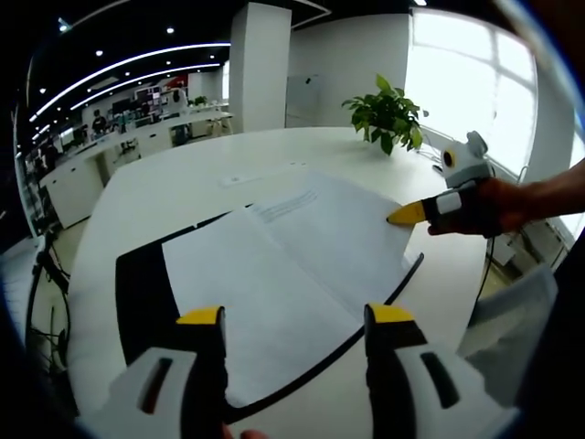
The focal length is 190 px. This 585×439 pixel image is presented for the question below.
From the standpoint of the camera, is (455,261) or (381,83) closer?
(455,261)

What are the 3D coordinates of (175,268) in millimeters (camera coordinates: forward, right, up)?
(252, -187, -77)

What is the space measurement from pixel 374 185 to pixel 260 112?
2650 millimetres

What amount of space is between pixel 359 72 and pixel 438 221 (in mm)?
2865

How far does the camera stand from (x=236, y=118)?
2.568 m

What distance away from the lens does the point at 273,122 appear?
2.802m

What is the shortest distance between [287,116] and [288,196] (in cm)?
360.8

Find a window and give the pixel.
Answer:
(456, 72)

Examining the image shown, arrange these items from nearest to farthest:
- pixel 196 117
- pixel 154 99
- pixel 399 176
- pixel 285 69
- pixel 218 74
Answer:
pixel 399 176
pixel 196 117
pixel 285 69
pixel 154 99
pixel 218 74

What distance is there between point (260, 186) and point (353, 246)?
28.8 cm

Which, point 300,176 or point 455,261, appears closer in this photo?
point 455,261

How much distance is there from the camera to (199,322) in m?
0.078

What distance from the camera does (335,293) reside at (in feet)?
0.769

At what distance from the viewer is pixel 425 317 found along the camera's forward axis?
20.3 centimetres

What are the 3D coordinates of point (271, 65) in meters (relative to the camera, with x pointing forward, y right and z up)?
(2.159, -0.336, 2.269)

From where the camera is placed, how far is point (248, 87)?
7.207ft

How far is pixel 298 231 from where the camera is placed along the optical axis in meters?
0.327

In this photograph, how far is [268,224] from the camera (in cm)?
33.8
